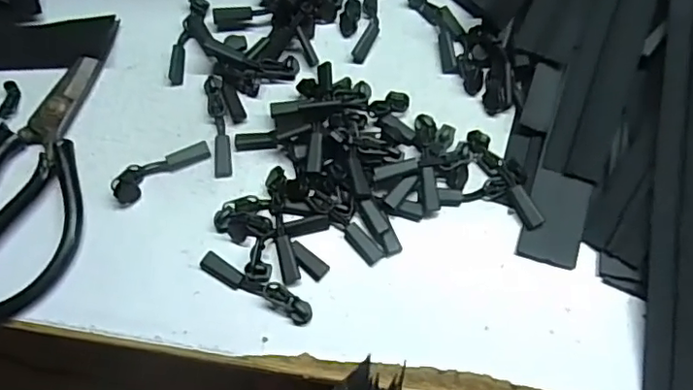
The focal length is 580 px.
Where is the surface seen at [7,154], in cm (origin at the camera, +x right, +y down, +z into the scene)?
(-18.8, -2.2, 32.2)

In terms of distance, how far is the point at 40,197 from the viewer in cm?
31.5

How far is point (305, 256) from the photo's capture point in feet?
0.98

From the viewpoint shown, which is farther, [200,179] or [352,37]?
[352,37]

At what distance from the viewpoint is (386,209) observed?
0.31 meters

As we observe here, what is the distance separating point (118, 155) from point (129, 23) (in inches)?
3.54

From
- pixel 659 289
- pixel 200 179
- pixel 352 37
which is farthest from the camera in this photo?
pixel 352 37

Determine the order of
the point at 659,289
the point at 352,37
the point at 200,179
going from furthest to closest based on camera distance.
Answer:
the point at 352,37, the point at 200,179, the point at 659,289

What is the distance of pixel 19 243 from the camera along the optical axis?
1.017 feet

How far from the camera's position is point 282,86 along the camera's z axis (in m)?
0.34

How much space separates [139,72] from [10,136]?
0.261 ft

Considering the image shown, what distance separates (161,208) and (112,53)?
10.8 centimetres

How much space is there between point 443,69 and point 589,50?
0.267ft

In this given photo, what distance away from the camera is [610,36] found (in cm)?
31.6

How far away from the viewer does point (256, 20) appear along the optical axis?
1.180 feet

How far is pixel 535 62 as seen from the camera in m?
0.33

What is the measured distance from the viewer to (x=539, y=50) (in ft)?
1.07

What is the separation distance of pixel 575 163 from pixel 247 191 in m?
0.18

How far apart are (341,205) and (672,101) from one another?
17.7 centimetres

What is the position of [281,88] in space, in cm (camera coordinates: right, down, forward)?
(-3.8, -6.3, 34.3)

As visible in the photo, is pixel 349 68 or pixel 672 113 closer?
pixel 672 113

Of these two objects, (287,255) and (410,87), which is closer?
(287,255)

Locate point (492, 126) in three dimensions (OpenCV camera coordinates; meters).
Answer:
(0.084, -0.039, 0.333)
